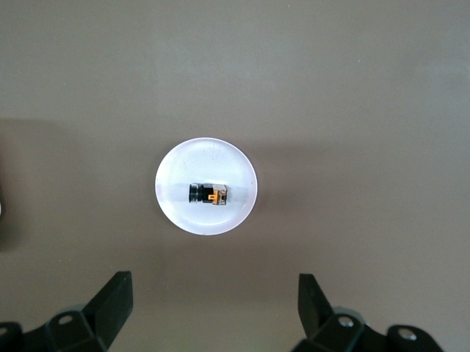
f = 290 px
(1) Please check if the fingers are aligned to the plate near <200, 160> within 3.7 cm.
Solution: no
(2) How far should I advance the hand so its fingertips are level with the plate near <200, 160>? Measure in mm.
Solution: Still 366 mm.
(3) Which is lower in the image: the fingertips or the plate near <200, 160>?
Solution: In the image, the fingertips appear lower than the plate near <200, 160>.
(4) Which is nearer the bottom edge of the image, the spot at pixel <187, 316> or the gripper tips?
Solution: The spot at pixel <187, 316> is nearer the bottom of the image than the gripper tips.
